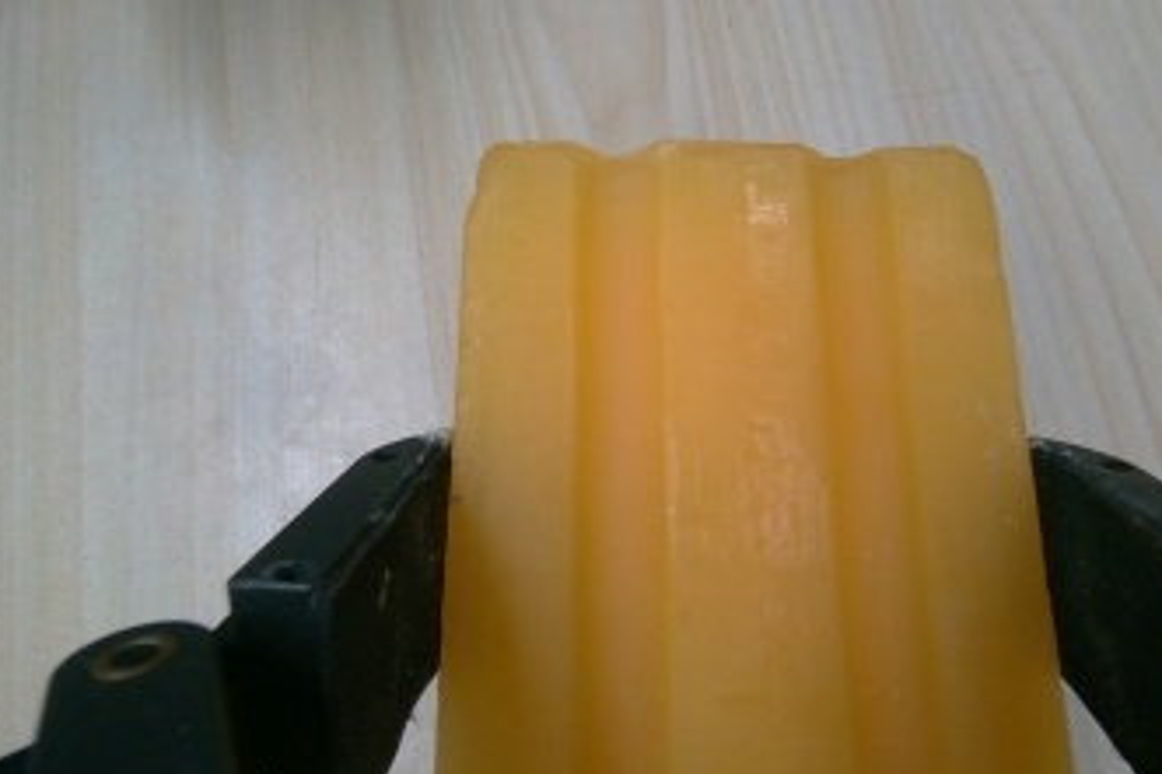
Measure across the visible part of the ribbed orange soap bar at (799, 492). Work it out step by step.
True span: about 6.4 cm
Endpoints: (453, 492), (1030, 492)
Apparent span = 1030 - 453 = 577 px
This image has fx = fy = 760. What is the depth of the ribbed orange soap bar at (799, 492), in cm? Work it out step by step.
Distance = focal length * true span / apparent span = 760 * 6.4 / 577 = 8.4 cm
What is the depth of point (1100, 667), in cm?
7.9
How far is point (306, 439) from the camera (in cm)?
17.9
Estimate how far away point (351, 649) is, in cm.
6.7
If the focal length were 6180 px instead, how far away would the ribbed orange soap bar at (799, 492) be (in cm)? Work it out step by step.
Distance = focal length * true span / apparent span = 6180 * 6.4 / 577 = 68.5 cm
